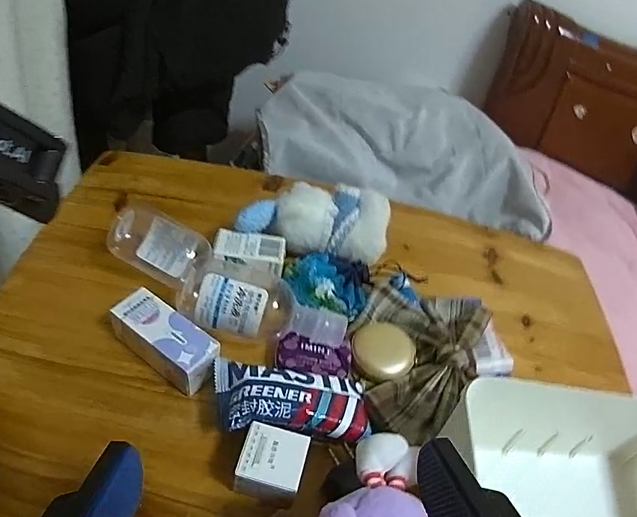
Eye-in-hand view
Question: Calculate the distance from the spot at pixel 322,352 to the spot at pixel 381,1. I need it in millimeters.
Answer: 959 millimeters

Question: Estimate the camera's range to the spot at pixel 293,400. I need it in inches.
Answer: 11.4 inches

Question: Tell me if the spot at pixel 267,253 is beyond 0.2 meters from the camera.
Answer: yes

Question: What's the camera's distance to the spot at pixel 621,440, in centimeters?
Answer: 32.3 centimeters

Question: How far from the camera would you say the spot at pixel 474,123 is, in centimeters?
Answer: 86.7 centimeters

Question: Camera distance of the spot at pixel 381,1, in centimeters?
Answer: 99.2 centimeters

